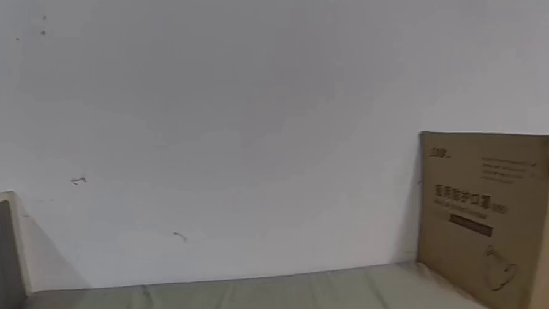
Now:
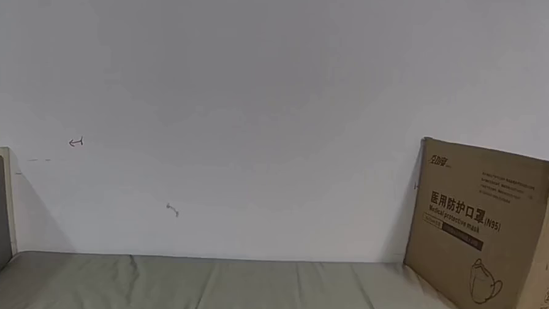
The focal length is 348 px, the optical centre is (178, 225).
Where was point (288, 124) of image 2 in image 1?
[284, 137]
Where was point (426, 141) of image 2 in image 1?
[424, 136]
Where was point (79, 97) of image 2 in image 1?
[77, 136]
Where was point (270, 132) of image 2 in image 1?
[266, 148]
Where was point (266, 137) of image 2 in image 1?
[264, 153]
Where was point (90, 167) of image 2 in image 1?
[95, 203]
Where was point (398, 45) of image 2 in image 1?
[382, 44]
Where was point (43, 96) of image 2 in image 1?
[41, 138]
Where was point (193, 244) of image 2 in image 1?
[204, 268]
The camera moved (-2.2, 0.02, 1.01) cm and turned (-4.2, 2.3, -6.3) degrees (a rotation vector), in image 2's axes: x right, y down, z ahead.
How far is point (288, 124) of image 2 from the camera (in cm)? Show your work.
In image 1: (284, 137)
Lens distortion: too large to triangulate
Estimated depth ≈ 107.8 cm
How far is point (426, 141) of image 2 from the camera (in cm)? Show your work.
In image 1: (424, 136)
Lens distortion: too large to triangulate
Estimated depth ≈ 106.3 cm
